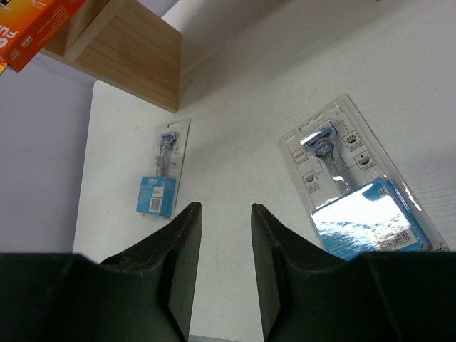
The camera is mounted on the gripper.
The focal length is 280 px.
How far in front of the tool tip does the orange box at column 29, row 21 sit along the gripper's pointing direction, ignoring sideways offset?
Answer: Approx. 19.2 centimeters
Compute the lateral displacement of the orange box at column 29, row 21 from the center of the fingertips.
Answer: 18.1 centimeters to the left
